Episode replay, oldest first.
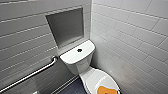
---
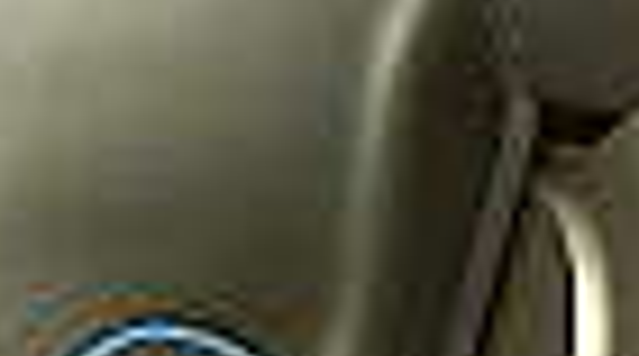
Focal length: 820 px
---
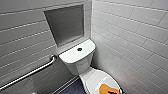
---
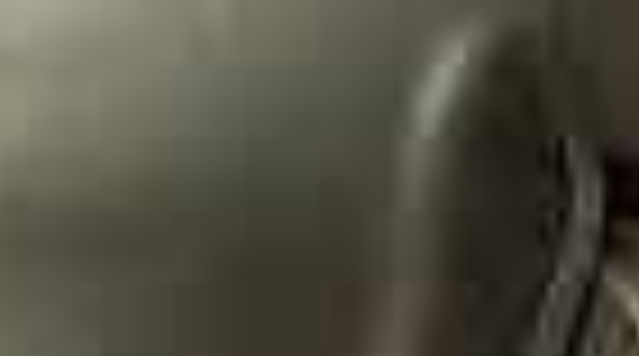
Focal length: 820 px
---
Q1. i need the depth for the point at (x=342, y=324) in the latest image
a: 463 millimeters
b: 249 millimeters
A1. b

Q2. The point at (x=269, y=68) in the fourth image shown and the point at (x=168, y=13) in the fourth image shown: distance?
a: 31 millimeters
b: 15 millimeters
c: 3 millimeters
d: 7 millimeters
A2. a

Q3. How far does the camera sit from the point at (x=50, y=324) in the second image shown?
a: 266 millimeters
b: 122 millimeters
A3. a

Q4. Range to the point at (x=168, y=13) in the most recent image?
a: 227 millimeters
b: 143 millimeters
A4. a

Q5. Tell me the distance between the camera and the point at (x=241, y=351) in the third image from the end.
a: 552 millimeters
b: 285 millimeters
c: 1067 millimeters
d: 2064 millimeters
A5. b

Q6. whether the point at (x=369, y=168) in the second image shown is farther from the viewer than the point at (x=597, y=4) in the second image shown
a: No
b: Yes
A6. a

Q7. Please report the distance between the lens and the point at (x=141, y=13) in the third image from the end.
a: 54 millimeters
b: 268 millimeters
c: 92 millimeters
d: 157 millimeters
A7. b

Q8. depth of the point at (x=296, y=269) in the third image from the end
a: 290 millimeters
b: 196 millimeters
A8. a

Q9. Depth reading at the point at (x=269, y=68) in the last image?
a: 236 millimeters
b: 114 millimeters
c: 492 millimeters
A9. a

